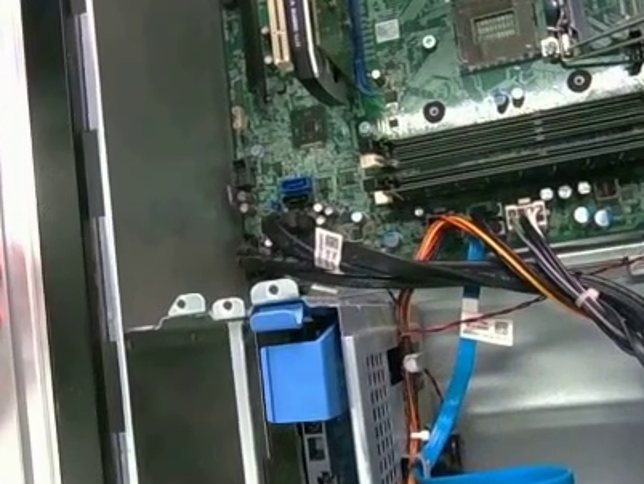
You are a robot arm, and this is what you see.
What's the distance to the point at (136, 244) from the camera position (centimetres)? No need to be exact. Along the camera's viewing axis, the point at (136, 244) is 25cm out.
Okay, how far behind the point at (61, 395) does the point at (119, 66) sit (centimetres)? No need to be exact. The point at (119, 66) is more remote from the camera than the point at (61, 395) by 4cm.
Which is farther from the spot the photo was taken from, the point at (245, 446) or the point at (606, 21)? Ranking the point at (245, 446) and the point at (606, 21) by depth, the farther comes out as the point at (606, 21).
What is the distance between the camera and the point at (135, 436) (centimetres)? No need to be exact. From where the picture was taken, the point at (135, 436) is about 22cm away.
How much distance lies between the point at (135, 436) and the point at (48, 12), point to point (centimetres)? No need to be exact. distance from the point at (135, 436) to the point at (48, 12) is roughly 16cm
